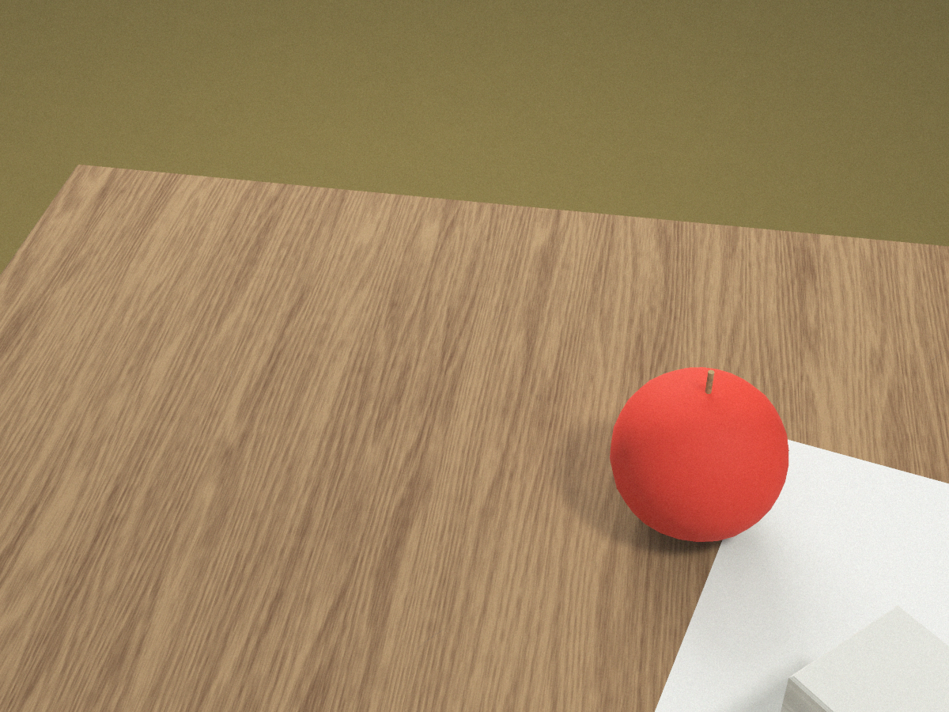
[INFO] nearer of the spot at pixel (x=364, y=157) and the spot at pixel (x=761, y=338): the spot at pixel (x=761, y=338)
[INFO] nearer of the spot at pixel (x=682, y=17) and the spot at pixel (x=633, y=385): the spot at pixel (x=633, y=385)
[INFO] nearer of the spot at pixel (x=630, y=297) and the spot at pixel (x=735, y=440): the spot at pixel (x=735, y=440)
